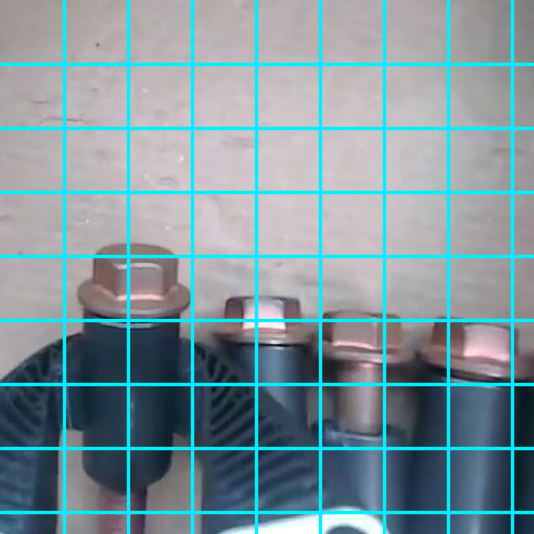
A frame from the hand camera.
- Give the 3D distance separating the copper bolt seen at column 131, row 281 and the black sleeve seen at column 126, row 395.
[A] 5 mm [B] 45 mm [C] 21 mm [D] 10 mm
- [C]
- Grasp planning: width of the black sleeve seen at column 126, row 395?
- 18 mm
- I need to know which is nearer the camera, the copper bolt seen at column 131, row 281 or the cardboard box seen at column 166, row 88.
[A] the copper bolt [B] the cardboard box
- [A]
